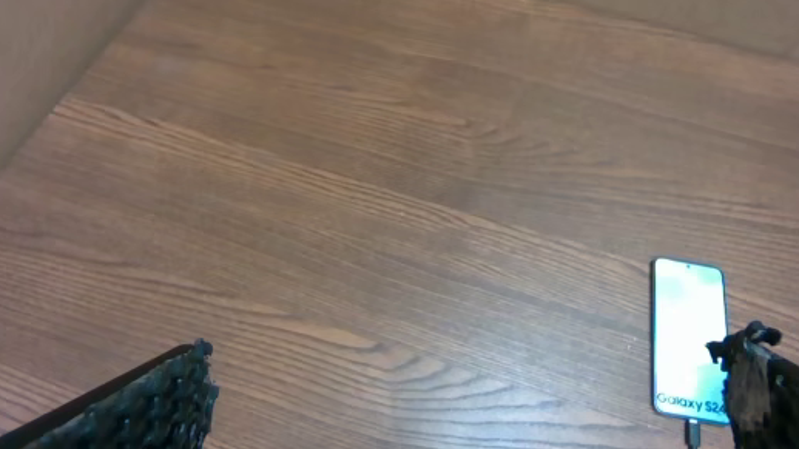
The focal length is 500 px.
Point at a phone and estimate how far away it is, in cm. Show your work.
Position in the image: (688, 283)
Edges: (689, 262), (690, 418)
Size in the image = √((690 - 689)² + (418 - 262)²) = 156 px
Physical size ≈ 15.7 cm
Depth = focal length × physical size / size in the image = 500 × 15.7 / 156 = 50.3 cm
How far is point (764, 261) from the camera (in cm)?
55.2
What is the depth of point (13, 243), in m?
0.508
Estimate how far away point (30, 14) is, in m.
0.539
